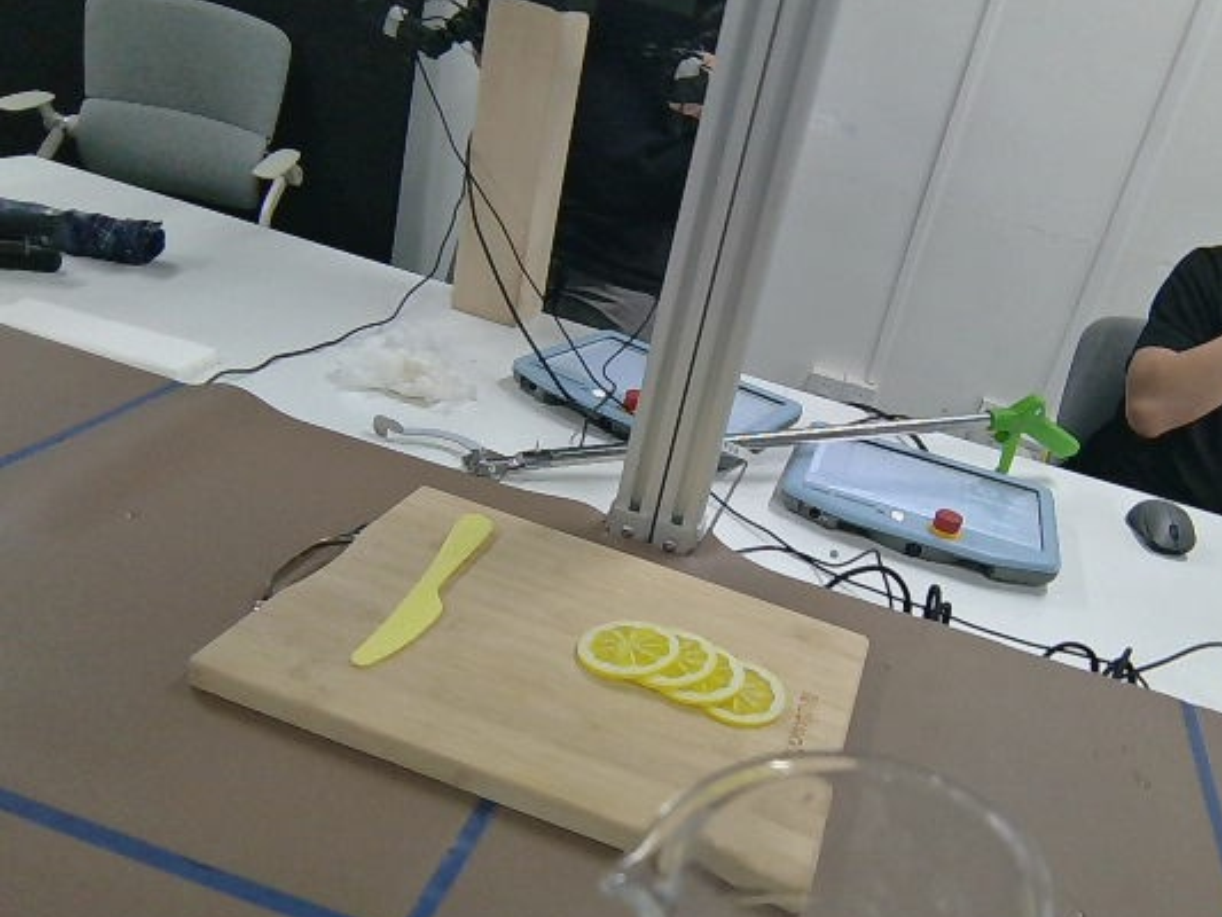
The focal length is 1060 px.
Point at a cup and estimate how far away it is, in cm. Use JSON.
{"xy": [833, 902], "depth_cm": 16.0}
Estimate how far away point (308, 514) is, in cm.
70.8
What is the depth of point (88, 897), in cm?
42.7
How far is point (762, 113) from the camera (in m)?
0.636
